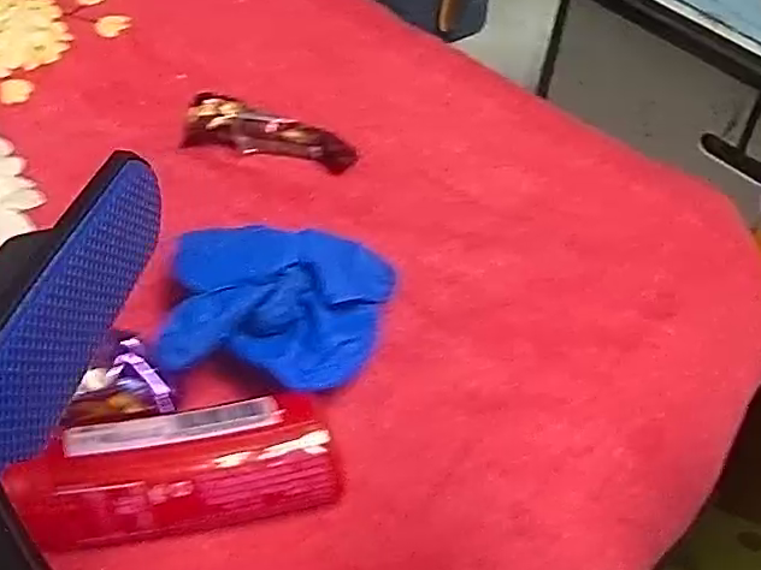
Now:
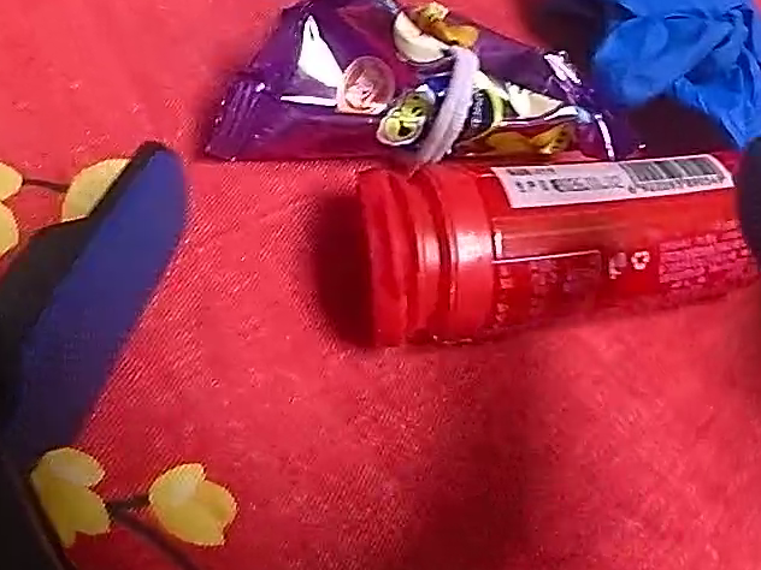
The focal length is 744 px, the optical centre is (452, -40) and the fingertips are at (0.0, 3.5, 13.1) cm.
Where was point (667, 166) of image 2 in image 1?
[215, 413]
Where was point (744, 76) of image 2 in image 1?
[308, 322]
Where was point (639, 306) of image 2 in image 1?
[205, 522]
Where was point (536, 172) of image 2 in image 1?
[96, 429]
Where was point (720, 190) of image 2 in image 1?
[260, 428]
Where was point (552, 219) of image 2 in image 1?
[99, 463]
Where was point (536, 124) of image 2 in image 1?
[102, 394]
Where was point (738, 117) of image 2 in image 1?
[288, 363]
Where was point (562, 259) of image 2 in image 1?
[111, 489]
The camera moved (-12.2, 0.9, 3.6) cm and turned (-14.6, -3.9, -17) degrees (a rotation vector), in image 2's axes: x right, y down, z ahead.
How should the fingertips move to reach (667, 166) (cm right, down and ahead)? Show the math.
Same point in image 1: (215, 413)
Lens distortion: too large to triangulate
Depth by eye ≈ 15.1 cm
Right of the camera ≈ 4.6 cm
Down from the camera ≈ 4.5 cm
From the fingertips = (right, down, depth) − fingertips = (4.6, 4.5, 15.1) − (0.0, 3.5, 13.1) = (4.6, 1.0, 2.0) cm
Between the fingers? no
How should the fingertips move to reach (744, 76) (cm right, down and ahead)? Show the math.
Same point in image 1: (308, 322)
Lens distortion: too large to triangulate
Depth by eye ≈ 17.8 cm
Right of the camera ≈ 7.5 cm
Down from the camera ≈ 3.0 cm
From the fingertips = (right, down, depth) − fingertips = (7.5, 3.0, 17.8) − (0.0, 3.5, 13.1) = (7.5, -0.5, 4.7) cm
Between the fingers? no
